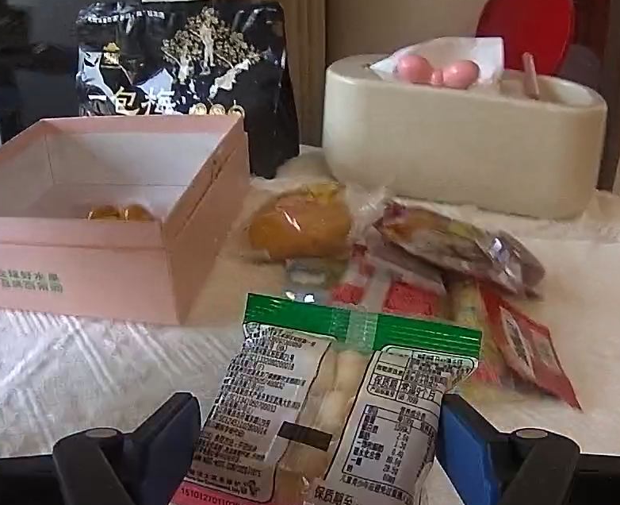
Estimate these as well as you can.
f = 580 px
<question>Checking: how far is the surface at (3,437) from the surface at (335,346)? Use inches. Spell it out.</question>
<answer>Eight inches</answer>
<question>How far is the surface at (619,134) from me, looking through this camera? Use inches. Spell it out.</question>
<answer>Thirty-seven inches</answer>
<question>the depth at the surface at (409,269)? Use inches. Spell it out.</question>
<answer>Thirteen inches</answer>
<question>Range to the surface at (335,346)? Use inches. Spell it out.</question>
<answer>Six inches</answer>
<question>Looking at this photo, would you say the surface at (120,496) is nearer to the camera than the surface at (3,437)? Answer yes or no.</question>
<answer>Yes</answer>
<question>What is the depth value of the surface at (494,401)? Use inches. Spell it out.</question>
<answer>Eleven inches</answer>
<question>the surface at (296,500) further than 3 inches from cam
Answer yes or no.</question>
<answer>Yes</answer>
